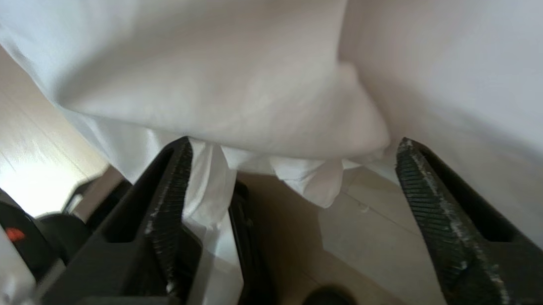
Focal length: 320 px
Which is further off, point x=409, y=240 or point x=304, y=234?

point x=304, y=234

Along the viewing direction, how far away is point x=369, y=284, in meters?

approximately 0.66 m

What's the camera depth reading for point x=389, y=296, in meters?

approximately 0.64 m

